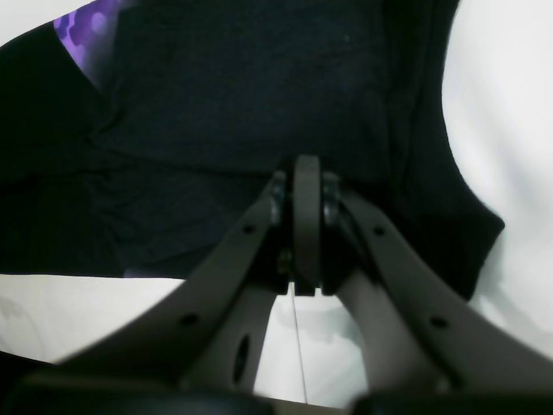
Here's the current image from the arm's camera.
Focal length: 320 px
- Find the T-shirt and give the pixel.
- column 201, row 115
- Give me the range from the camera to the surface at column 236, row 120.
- About 19.1 centimeters.
